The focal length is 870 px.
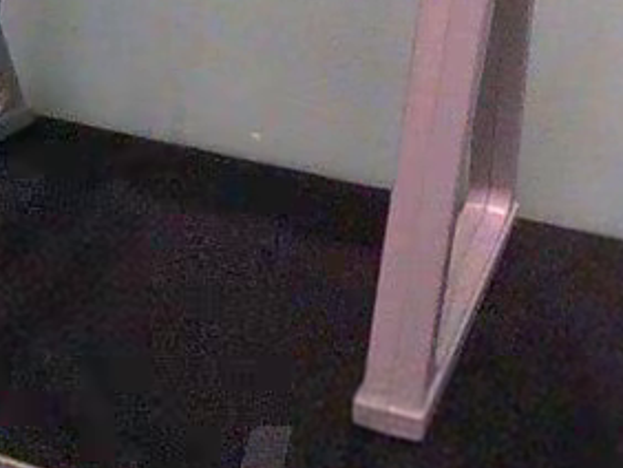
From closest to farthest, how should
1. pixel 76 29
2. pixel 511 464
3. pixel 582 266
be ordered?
pixel 511 464, pixel 582 266, pixel 76 29

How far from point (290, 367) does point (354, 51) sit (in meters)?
0.180

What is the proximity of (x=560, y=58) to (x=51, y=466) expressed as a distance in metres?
0.271

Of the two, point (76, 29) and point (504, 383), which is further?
point (76, 29)

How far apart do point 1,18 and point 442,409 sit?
351mm

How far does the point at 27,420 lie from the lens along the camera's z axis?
0.309 metres

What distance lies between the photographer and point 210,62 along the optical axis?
474 mm

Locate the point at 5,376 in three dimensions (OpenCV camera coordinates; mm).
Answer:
(-107, 50, 328)

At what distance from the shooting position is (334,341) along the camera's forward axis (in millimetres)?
346

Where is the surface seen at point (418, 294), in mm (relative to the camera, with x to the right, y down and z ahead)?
(35, 20, 285)

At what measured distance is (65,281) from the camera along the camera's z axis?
1.239ft

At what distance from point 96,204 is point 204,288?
92 millimetres

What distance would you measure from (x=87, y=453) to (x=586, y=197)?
258mm

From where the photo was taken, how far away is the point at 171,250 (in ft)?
1.317

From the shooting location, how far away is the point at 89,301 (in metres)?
0.367

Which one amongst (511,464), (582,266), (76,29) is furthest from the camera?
(76,29)

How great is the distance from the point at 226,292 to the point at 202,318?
20 millimetres

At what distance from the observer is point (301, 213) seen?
1.417ft

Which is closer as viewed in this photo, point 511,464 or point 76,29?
point 511,464

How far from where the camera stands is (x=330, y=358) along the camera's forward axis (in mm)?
336

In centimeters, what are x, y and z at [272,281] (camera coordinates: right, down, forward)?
(-1.6, 2.0, 38.2)

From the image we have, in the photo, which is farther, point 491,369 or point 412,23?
point 412,23

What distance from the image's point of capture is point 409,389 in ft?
0.968
